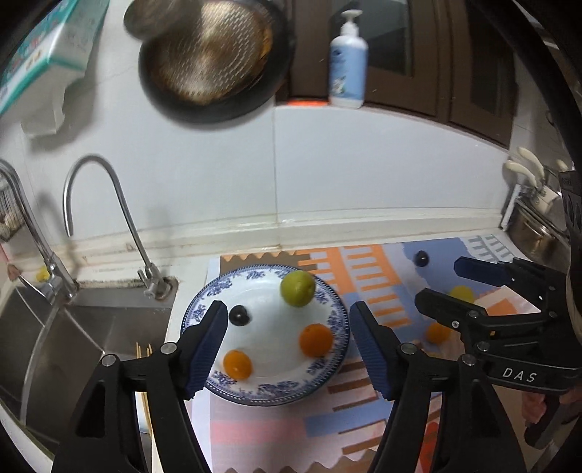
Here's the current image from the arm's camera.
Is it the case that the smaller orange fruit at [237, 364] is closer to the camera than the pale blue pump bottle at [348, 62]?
yes

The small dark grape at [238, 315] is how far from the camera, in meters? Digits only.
0.271

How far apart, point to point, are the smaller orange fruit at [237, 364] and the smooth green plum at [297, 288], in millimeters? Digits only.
121

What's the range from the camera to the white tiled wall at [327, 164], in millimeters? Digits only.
352

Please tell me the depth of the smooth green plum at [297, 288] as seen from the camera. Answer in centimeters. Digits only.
28.3

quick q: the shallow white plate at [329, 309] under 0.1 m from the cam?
no

